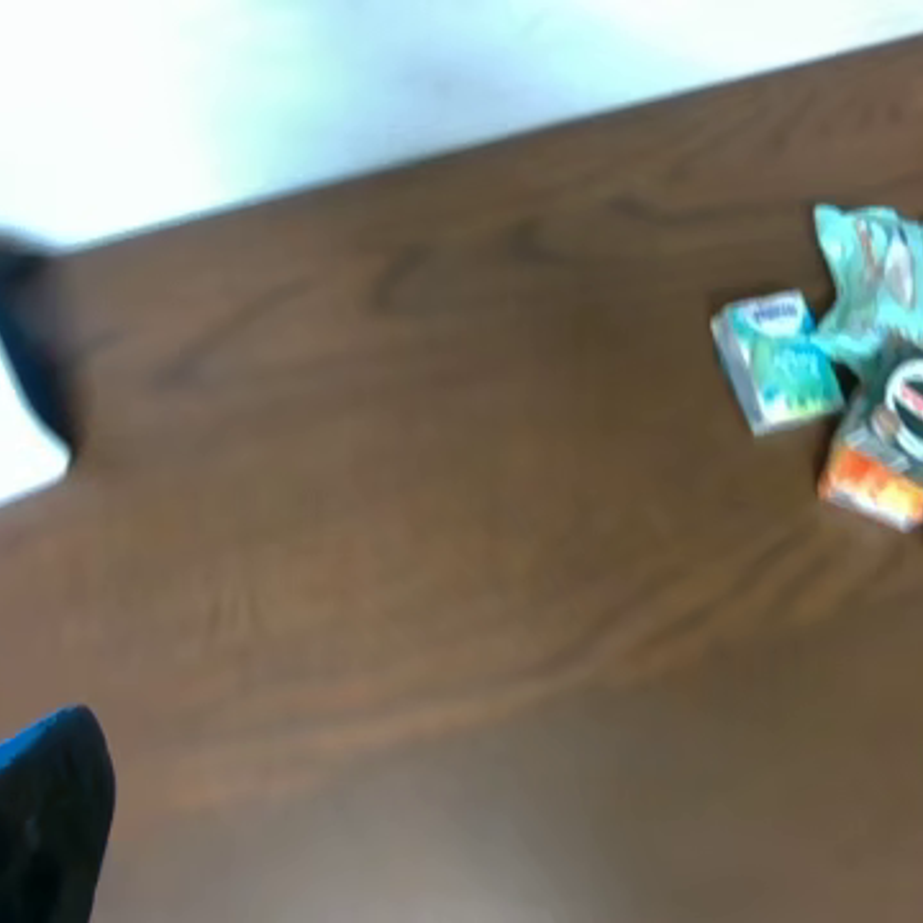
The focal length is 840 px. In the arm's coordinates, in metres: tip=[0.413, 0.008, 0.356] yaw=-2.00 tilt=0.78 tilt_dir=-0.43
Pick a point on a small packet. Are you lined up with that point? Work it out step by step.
Small packet: pixel (778, 370)
Going straight down, the gripper lands at: (502, 764)
Offset right in the image ≈ 0.155 m
Offset up in the image ≈ 0.212 m
Image right, in the arm's axes = (cos(yaw), sin(yaw)) = (cos(-2.00), sin(-2.00)) = (-0.416, -0.909)
Image up, in the arm's axes = (-sin(yaw), cos(yaw)) = (0.909, -0.416)
Move = offset right × image right + offset up × image up = 0.155 × (-0.416, -0.909) + 0.212 × (0.909, -0.416) = (0.128, -0.229) m
Target = tip + move = (0.413, 0.008) + (0.128, -0.229) = (0.541, -0.221) m
Length of the move = √(0.128² + (-0.229)²) = 0.262 m
Lined up (within 0.02 m)? 0.262 ≥ 0.02, so no
